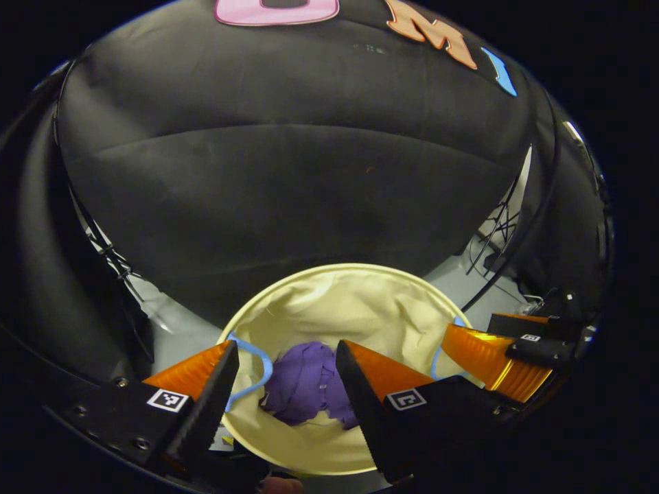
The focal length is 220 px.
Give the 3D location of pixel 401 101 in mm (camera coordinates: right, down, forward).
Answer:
(164, -326, 334)

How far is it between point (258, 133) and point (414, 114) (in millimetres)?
322

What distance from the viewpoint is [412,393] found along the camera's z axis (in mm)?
76

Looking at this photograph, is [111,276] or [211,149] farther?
[111,276]

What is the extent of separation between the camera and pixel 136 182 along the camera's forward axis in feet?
0.906

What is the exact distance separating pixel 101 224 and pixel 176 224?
21.9 centimetres

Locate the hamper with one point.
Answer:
[322,273]

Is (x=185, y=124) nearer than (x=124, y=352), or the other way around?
(x=185, y=124)

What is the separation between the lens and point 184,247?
408mm

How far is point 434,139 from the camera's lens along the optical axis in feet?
1.359

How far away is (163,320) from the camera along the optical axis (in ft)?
2.371

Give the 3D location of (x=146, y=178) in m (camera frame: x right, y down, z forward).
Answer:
(-0.330, -0.151, 0.283)

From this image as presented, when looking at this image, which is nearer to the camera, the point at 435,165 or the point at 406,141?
the point at 406,141

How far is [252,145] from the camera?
0.330m

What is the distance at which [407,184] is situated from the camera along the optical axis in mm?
477

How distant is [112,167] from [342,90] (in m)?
0.464

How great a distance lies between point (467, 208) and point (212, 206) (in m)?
0.693

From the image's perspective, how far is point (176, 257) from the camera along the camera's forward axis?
1.370 ft
